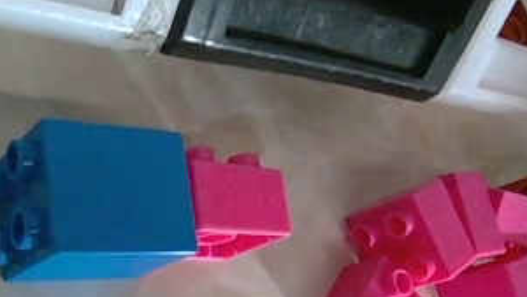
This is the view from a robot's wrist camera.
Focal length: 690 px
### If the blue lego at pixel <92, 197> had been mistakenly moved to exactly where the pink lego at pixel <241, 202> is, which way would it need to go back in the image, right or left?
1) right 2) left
2

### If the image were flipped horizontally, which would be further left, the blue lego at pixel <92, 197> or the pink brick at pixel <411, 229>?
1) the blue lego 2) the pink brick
2

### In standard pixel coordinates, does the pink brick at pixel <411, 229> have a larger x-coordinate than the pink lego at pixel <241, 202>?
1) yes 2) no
1

